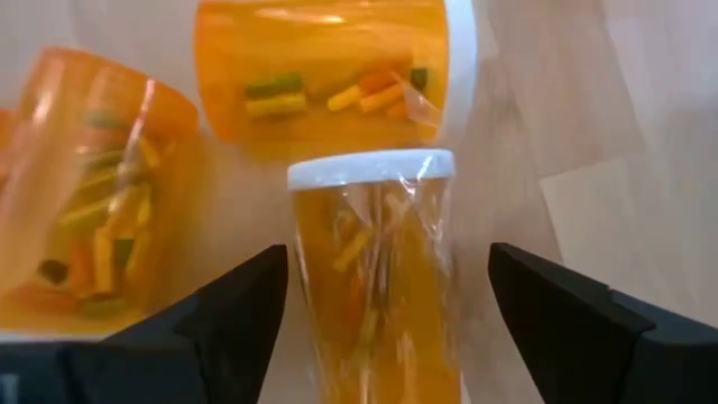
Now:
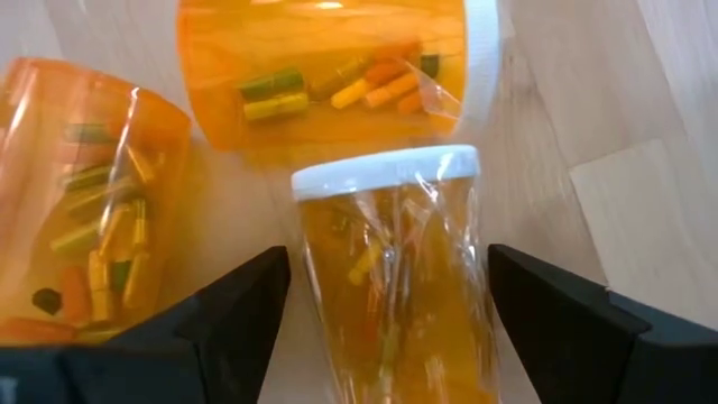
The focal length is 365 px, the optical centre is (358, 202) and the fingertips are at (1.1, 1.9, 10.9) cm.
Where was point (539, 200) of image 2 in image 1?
[511, 205]
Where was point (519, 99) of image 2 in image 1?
[499, 113]
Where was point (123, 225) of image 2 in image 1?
[129, 205]
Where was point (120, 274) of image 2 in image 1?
[123, 251]
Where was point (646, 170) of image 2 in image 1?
[610, 184]
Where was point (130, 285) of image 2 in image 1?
[132, 261]
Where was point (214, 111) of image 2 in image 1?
[221, 107]
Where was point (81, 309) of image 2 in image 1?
[85, 280]
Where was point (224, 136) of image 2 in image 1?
[229, 129]
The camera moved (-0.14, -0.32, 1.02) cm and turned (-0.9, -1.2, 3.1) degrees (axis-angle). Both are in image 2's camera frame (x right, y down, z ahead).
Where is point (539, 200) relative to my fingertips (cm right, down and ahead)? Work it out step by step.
Same point in image 1: (511, 205)
Lens distortion: small
Corrected for the turn = (511, 205) rotated by (0.9, 1.2, -3.1) degrees = (520, 191)
Shift in x = 520 - 539 = -19 px
Pixels from centre = 520 - 358 = 162 px
Depth = (focal length · move right - pixels from centre · move ahead) / shift = (365 · (-0.14) - 162 · 1.02) / (-19) = (-51.1 - 165.24) / (-19) = -216.34 / (-19) = 11.4 cm
Right of the camera = (x - centre x) · depth / focal length = (539 - 358) · 11.4 / 365 = 5.7 cm
Down from the camera = (y - centre y) · depth / focal length = (200 - 202) · 11.4 / 365 = -0.1 cm
Offset = (right, down, depth) - fingertips = (5.7, -0.1, 11.4) - (1.1, 1.9, 10.9) = (4.6, -2.0, 0.5) cm
If I closed now, would that point be between the fingertips? maybe
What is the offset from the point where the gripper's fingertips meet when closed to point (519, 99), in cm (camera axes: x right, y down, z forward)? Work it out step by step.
Same point in image 1: (499, 113)
Lens distortion: small
Corrected for the turn = (499, 113) rotated by (0.9, 1.2, -3.1) degrees = (503, 98)
Shift in x = 503 - 519 = -16 px
Pixels from centre = 503 - 358 = 145 px
Depth = (focal length · move right - pixels from centre · move ahead) / shift = (365 · (-0.14) - 145 · 1.02) / (-16) = (-51.1 - 147.9) / (-16) = -199 / (-16) = 12.4 cm
Right of the camera = (x - centre x) · depth / focal length = (519 - 358) · 12.4 / 365 = 5.5 cm
Down from the camera = (y - centre y) · depth / focal length = (99 - 202) · 12.4 / 365 = -3.5 cm
Offset = (right, down, depth) - fingertips = (5.5, -3.5, 12.4) - (1.1, 1.9, 10.9) = (4.4, -5.4, 1.5) cm
If I closed now, would that point be between the fingertips? no
